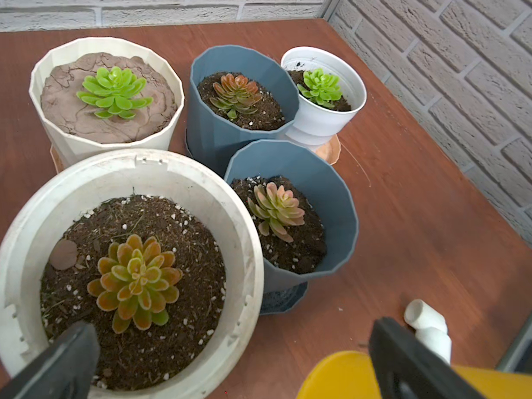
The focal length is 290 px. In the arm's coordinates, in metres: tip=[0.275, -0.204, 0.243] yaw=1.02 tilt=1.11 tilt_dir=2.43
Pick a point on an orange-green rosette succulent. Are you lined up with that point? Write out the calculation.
Orange-green rosette succulent: pixel (135, 283)
Spot straight below the gripper: (174, 360)
Offset right in the picture ≈ -0.035 m
Offset up in the picture ≈ 0.042 m
Picture right, in the arm's axes = (cos(yaw), sin(yaw)) = (cos(1.02), sin(1.02)) = (0.523, 0.852)
Picture up, in the arm's axes = (-sin(yaw), cos(yaw)) = (-0.852, 0.523)
Move = offset right * picture right + offset up * picture up = -0.035 * (0.523, 0.852) + 0.042 * (-0.852, 0.523) = (-0.054, -0.008) m
Goal = tip + move = (0.275, -0.204) + (-0.054, -0.008) = (0.221, -0.212) m
Length of the move = sqrt((-0.054)^2 + (-0.008)^2) = 0.055 m
Lined up (within 0.02 m)? 0.055 >= 0.02, so no
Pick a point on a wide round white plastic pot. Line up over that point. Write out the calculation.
Wide round white plastic pot: pixel (24, 239)
Spot straight below the gripper: (174, 360)
Offset right in the picture ≈ -0.106 m
Offset up in the picture ≈ 0.057 m
Picture right, in the arm's axes = (cos(yaw), sin(yaw)) = (cos(1.02), sin(1.02)) = (0.523, 0.852)
Picture up, in the arm's axes = (-sin(yaw), cos(yaw)) = (-0.852, 0.523)
Move = offset right * picture right + offset up * picture up = -0.106 * (0.523, 0.852) + 0.057 * (-0.852, 0.523) = (-0.104, -0.061) m
Goal = tip + move = (0.275, -0.204) + (-0.104, -0.061) = (0.171, -0.265) m
Length of the move = sqrt((-0.104)^2 + (-0.061)^2) = 0.121 m
Already lined up (within 0.02 m)? 0.121 >= 0.02, so no
